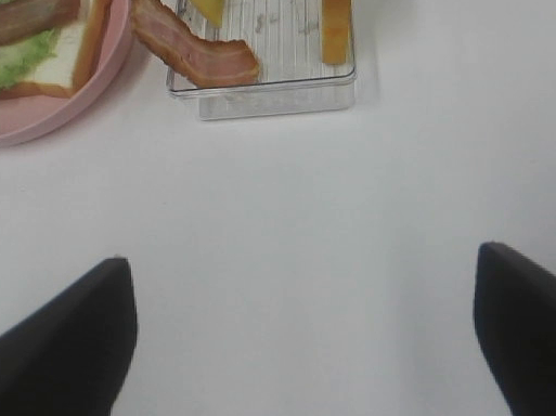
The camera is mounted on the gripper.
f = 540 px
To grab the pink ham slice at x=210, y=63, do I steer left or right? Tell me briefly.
Confirmed: left.
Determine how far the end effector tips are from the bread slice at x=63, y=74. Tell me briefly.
My estimate: 36.8 cm.
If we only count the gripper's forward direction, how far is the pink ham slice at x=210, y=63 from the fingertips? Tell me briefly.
Still 30.0 cm.
